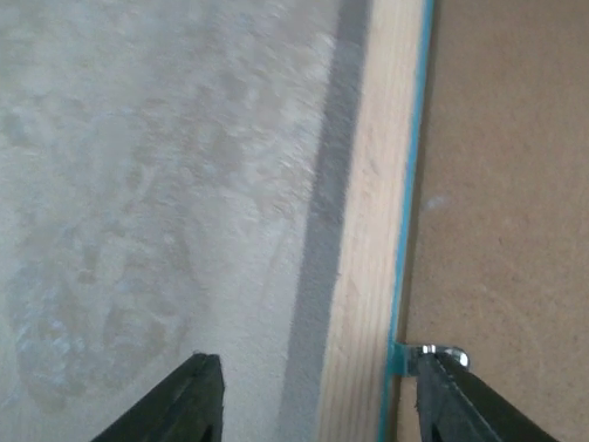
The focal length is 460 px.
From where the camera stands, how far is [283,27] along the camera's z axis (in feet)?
0.512

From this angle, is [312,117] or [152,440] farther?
[312,117]

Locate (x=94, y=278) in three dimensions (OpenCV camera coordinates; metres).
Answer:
(-0.071, 0.020, 0.166)

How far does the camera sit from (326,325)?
13.1cm

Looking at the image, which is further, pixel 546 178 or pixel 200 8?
pixel 200 8

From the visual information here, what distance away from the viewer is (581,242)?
102 millimetres

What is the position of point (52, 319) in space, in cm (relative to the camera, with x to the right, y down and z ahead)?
(-8.8, 3.6, 16.9)

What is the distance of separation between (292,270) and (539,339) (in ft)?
0.225

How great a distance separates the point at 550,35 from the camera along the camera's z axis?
0.374 ft

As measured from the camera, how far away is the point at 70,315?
0.546ft

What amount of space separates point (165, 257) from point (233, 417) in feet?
0.185

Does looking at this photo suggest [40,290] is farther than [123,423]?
Yes

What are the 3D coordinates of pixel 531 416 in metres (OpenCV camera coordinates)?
(0.053, 0.044, 0.100)

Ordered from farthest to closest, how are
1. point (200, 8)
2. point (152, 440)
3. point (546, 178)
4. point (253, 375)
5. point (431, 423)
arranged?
point (200, 8) > point (253, 375) > point (546, 178) > point (431, 423) > point (152, 440)

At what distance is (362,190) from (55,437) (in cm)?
13.6

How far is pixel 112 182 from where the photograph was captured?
171 millimetres

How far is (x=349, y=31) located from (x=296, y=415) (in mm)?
119

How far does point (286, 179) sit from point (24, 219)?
0.112 m

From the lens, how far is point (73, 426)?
0.157 metres

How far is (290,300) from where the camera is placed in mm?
137

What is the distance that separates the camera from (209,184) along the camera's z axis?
0.155 m

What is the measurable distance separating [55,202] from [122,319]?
57 millimetres

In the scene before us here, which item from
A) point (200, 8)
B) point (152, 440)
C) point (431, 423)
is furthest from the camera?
point (200, 8)
